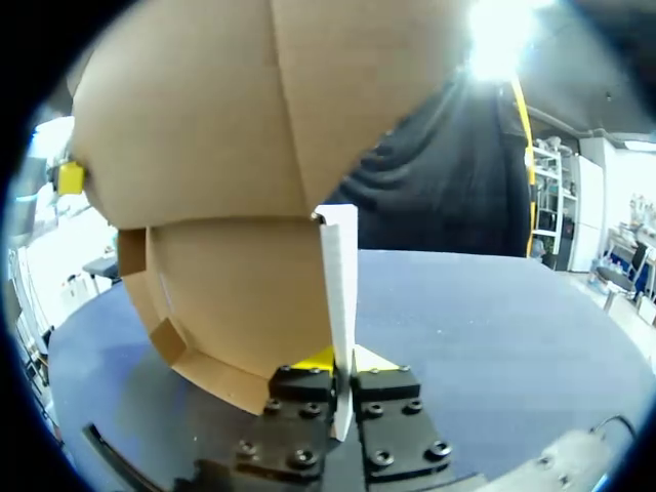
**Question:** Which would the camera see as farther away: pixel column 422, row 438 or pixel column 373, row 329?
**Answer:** Pixel column 373, row 329 is further away.

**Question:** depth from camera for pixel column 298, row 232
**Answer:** Estimated at 10.4 centimeters.

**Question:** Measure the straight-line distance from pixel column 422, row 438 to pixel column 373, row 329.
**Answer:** Best guess: 20.1 centimeters.

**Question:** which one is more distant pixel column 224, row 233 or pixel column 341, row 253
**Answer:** Pixel column 224, row 233 is the more distant one.

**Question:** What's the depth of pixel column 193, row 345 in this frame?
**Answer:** It's about 17.5 centimeters away.

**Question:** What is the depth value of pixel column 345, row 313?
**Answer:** 7.9 centimeters from the camera.

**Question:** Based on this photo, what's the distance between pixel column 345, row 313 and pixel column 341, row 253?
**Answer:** About 2.3 centimeters.

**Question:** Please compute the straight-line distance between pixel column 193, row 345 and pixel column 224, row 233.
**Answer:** Just about 15.1 centimeters.

